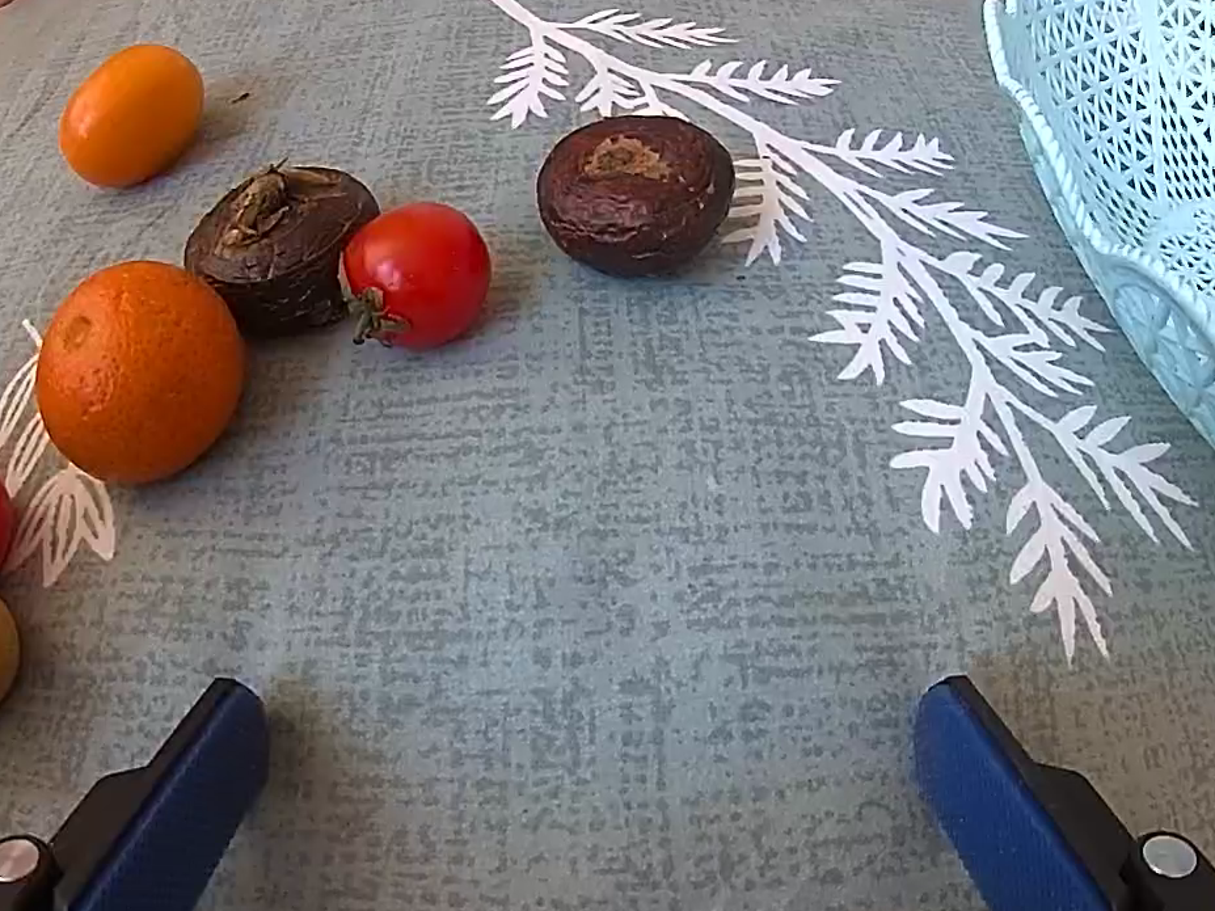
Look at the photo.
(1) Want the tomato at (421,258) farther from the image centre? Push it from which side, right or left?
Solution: right
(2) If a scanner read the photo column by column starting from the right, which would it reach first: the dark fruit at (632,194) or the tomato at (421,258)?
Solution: the dark fruit
